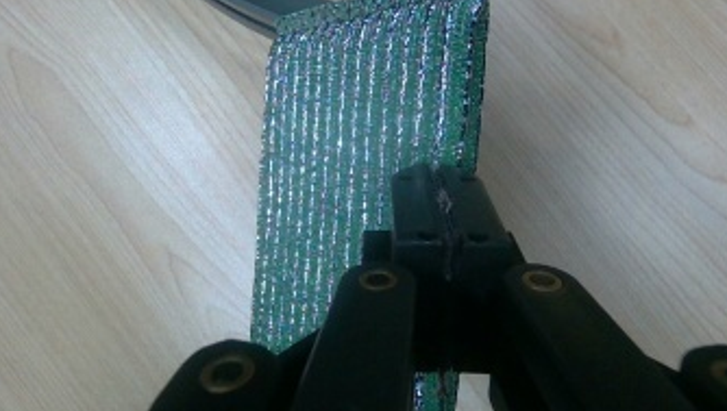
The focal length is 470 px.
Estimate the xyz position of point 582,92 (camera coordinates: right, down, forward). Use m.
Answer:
(0.100, -0.052, 0.209)

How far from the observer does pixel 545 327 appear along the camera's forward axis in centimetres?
6.2

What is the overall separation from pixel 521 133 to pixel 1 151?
248mm

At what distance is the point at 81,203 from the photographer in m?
0.231

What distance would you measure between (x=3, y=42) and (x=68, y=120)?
0.051m

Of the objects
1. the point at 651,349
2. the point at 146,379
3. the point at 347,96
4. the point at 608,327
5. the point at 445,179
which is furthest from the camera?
the point at 146,379

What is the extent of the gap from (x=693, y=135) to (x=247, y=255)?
0.693 feet

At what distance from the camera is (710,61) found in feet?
0.669

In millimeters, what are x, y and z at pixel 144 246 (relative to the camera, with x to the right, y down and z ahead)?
(-103, 19, 229)

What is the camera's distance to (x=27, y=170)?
0.233m

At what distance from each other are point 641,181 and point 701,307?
0.206ft

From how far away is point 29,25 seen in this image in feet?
0.761

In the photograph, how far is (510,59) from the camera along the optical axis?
8.33 inches

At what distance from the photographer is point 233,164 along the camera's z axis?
224 mm

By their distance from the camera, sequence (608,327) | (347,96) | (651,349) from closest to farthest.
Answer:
1. (608,327)
2. (347,96)
3. (651,349)

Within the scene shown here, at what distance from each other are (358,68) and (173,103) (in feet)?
0.400

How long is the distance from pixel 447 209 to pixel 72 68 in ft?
0.721

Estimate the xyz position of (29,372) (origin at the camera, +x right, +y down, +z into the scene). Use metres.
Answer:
(-0.158, 0.079, 0.235)

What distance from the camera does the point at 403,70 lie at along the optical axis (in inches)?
5.06

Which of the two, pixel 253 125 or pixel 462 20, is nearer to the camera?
pixel 462 20

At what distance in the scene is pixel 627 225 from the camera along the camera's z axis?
20.9 cm

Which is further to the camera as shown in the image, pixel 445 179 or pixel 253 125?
pixel 253 125
